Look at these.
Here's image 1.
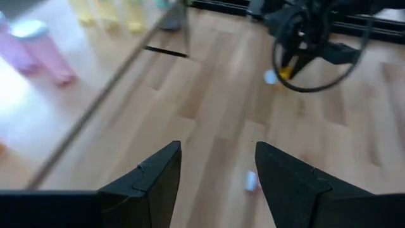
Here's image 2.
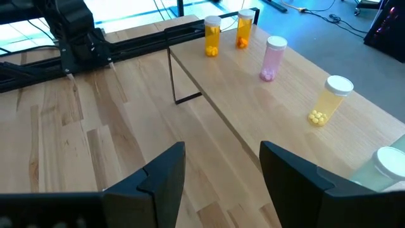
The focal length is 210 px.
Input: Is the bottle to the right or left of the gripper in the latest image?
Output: right
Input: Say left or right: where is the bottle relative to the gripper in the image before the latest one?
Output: left
